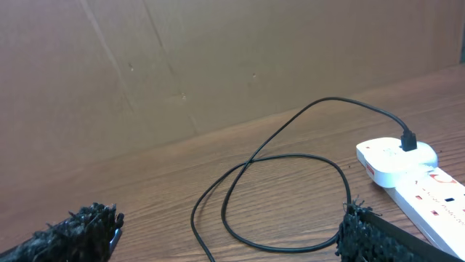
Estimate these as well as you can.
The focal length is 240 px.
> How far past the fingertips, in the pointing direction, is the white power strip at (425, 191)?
13.7cm ahead.
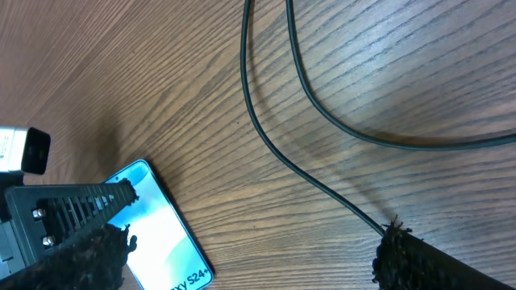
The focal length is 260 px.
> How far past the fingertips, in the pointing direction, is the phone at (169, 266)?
14.9cm ahead.
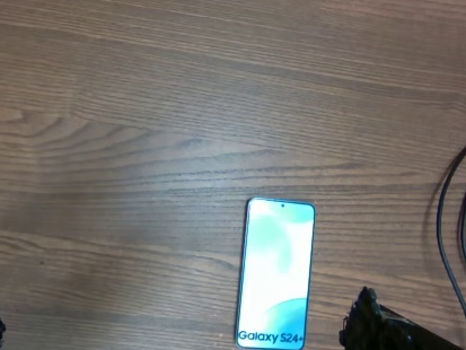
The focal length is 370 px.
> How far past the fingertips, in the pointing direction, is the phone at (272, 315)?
21.7cm ahead.
